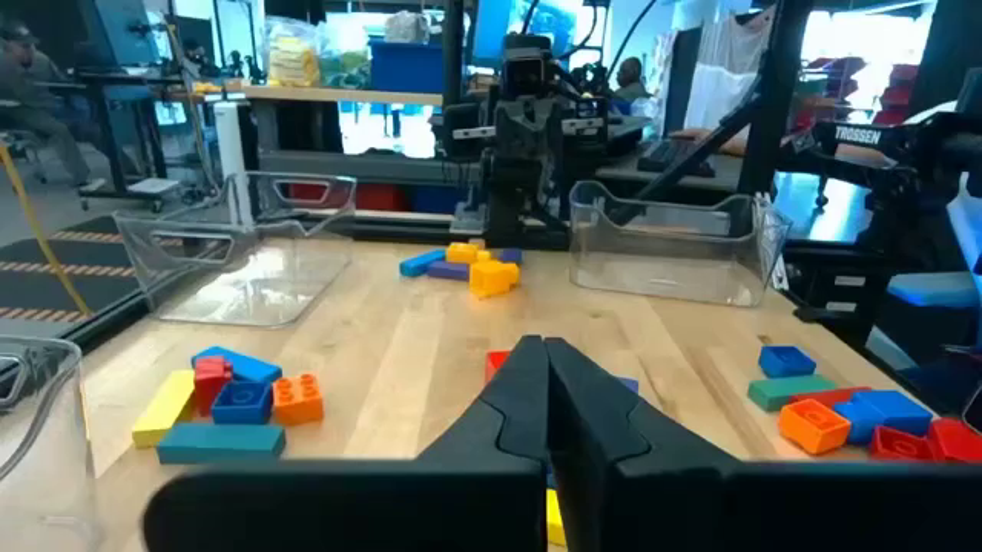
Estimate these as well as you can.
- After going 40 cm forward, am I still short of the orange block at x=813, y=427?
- No.
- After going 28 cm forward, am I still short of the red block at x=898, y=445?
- No.
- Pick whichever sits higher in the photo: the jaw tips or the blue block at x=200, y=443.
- The jaw tips are higher in the photo.
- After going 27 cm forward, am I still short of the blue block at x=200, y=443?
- No.
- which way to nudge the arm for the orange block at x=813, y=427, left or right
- The answer is right.
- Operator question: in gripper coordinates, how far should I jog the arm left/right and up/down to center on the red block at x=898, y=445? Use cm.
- Aligning the claw with the red block at x=898, y=445 in the gripper frame takes 26.8 cm right and 16.7 cm down.
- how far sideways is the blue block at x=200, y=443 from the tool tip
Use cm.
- It comes to 19.7 cm left.
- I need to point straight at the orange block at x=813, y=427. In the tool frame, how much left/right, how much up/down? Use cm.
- To center the orange block at x=813, y=427 on the tool axis, the gripper moves 21.1 cm right and 15.7 cm down.
